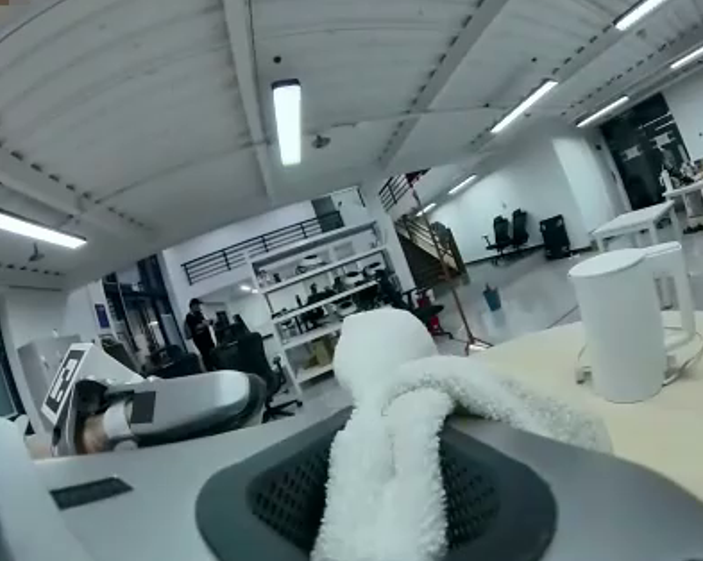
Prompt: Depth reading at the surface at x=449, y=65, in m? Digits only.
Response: 2.04

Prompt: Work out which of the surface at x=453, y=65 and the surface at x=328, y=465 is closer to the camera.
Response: surface at x=328, y=465

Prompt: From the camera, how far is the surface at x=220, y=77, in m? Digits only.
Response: 1.65

